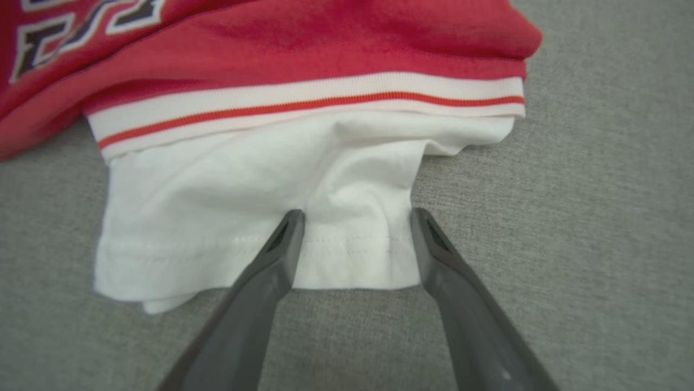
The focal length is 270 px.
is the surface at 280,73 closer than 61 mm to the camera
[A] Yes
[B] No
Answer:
[B]
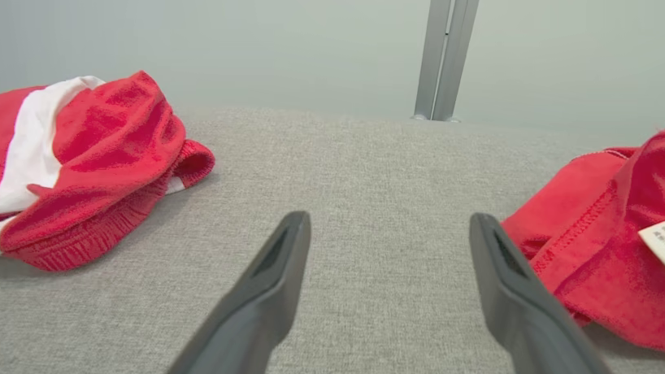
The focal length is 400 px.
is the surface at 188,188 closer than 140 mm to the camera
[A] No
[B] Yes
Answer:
[A]
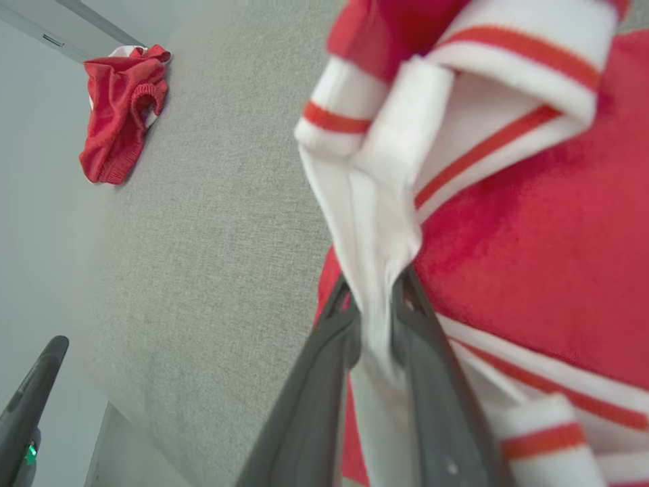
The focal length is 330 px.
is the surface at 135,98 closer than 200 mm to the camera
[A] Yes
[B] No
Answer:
[B]
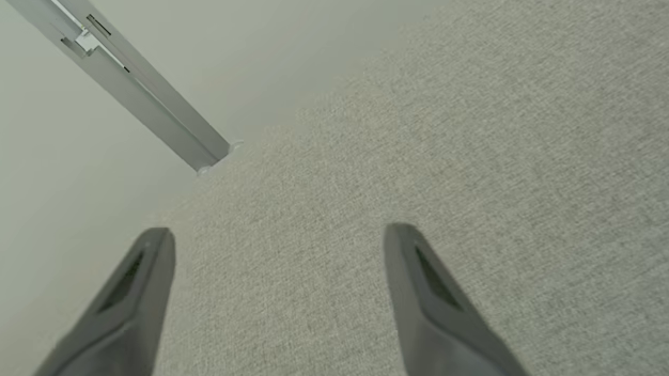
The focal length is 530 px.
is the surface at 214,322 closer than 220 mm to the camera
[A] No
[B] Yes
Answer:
[A]
